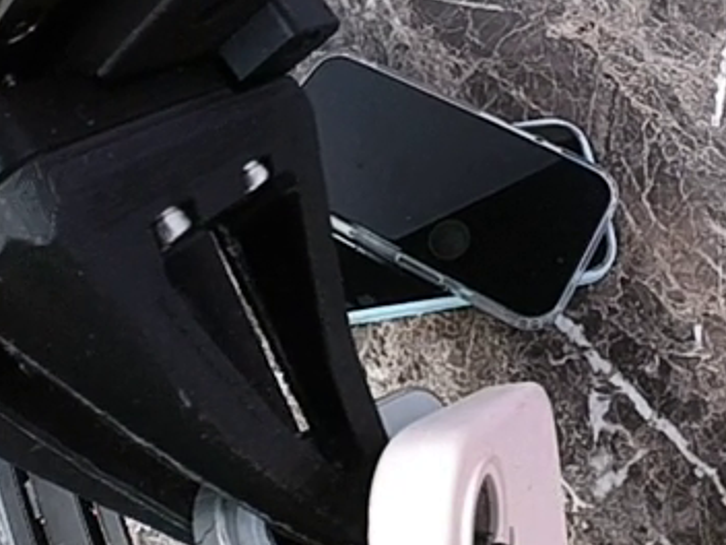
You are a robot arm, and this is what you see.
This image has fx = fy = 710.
The camera sees the spot at pixel (446, 312) at a depth of 29.5 cm.
From the lens, the spot at pixel (698, 537) is about 25.2 cm away.
From the camera, the spot at pixel (636, 399) is more distant than the spot at pixel (38, 201) by 20.6 cm.
In the real scene, the spot at pixel (607, 494) and the spot at pixel (698, 537) are separated by 4.4 cm, point to point.
The estimated depth of the spot at pixel (607, 494) from the camera is 26.4 cm.
The spot at pixel (689, 254) is at a depth of 28.7 cm.
The photo places the spot at pixel (667, 327) at a depth of 28.0 cm.
In the real scene, the spot at pixel (689, 254) and the spot at pixel (636, 399) are separated by 6.9 cm, point to point.
